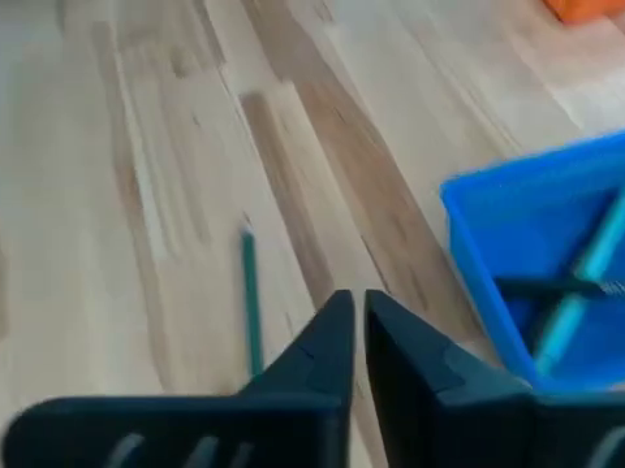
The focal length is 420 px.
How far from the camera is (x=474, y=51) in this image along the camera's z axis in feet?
1.101

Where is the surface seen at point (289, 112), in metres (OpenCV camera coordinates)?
(-0.017, -0.092, 0.320)

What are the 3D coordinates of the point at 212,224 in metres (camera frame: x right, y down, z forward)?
(-0.066, -0.007, 0.283)

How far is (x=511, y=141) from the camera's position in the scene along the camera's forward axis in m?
0.297

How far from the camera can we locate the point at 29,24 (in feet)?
1.249

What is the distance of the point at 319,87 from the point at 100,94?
176 mm

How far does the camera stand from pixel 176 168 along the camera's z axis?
0.304 metres

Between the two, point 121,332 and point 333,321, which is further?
point 121,332

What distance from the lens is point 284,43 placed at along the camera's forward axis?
352 millimetres

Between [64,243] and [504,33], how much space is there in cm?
37.2

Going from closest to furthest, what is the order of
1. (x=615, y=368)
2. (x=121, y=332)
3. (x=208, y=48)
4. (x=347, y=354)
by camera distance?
(x=347, y=354) < (x=615, y=368) < (x=121, y=332) < (x=208, y=48)

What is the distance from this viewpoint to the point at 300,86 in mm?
330

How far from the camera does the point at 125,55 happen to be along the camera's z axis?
35.6 cm

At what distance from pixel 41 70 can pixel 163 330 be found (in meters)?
0.259

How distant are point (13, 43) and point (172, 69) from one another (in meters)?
0.153

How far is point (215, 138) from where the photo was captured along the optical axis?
0.313 metres

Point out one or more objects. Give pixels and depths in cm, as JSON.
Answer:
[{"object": "thin dark green pencil", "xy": [250, 312], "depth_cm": 25.5}]
